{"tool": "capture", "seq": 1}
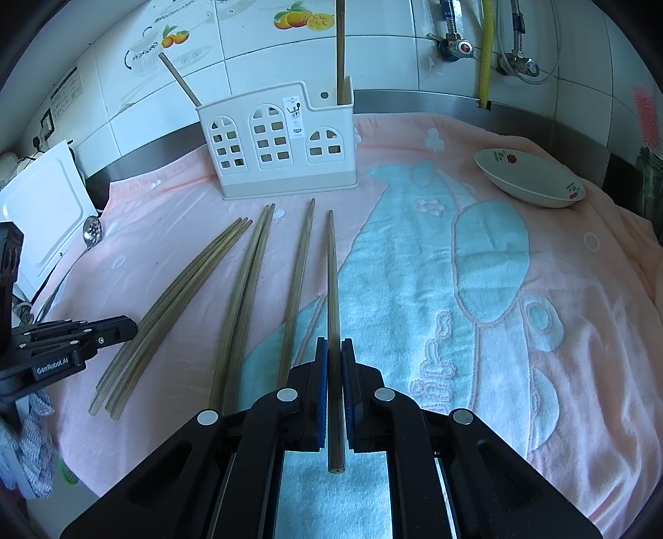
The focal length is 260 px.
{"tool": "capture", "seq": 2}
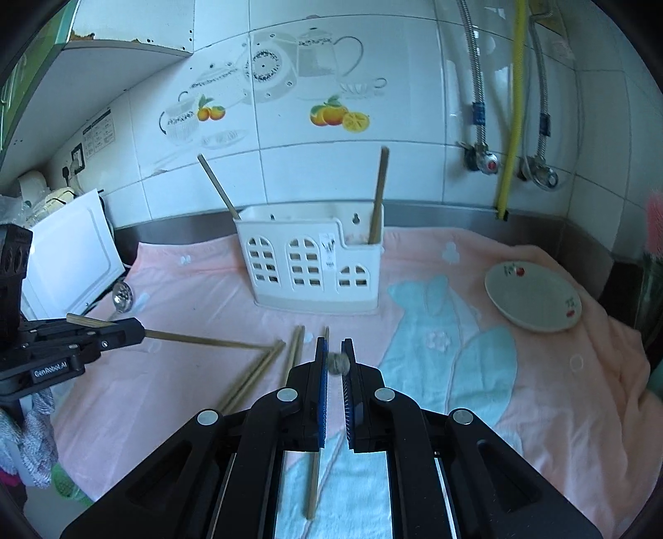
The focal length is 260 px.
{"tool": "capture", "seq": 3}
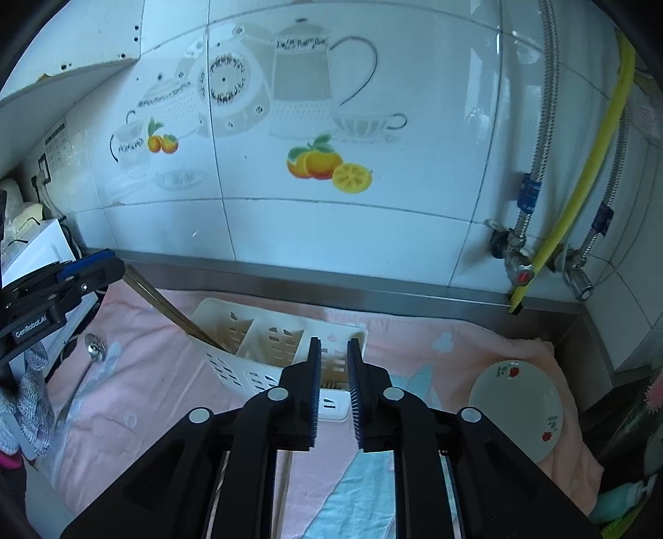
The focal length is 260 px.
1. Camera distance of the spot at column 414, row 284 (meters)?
0.356 m
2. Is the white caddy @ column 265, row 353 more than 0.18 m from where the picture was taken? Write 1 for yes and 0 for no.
1
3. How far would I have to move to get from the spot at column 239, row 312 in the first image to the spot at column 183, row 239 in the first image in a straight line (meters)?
0.159 m
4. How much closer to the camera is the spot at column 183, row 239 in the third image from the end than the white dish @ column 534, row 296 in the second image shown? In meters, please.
0.061 m
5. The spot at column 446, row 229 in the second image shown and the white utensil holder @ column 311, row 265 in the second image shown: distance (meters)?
0.260 m
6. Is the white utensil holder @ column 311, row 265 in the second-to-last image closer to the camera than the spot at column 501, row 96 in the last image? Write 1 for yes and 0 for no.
0
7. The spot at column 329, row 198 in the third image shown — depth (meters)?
0.298 m
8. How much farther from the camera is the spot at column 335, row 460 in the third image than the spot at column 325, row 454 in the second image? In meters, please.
0.072 m
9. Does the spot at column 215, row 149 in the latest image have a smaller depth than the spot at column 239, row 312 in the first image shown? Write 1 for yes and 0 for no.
0
